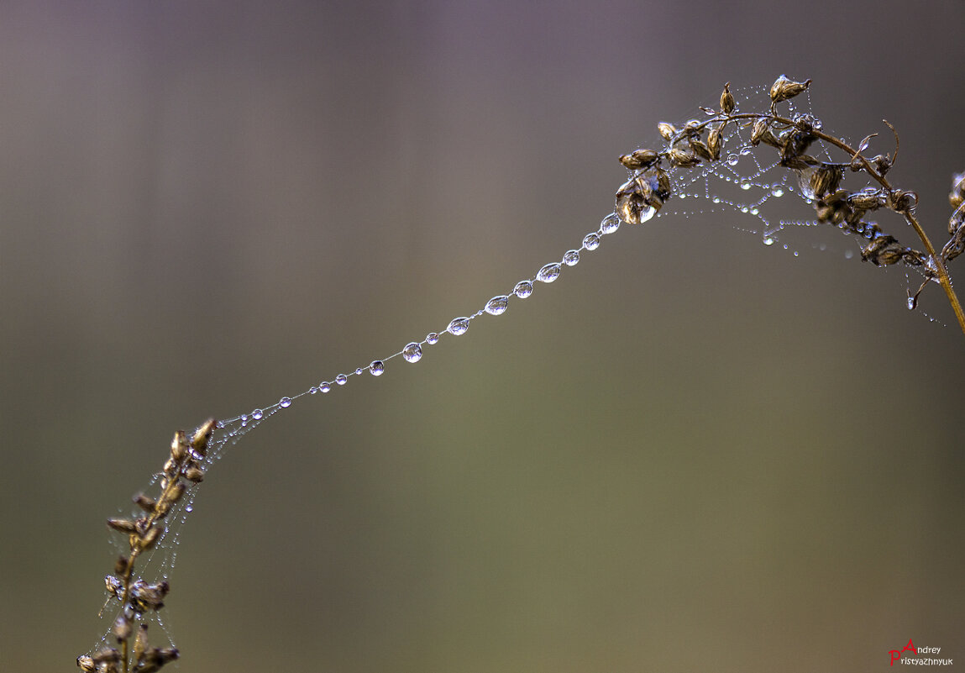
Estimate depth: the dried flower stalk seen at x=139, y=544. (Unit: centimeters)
5.8
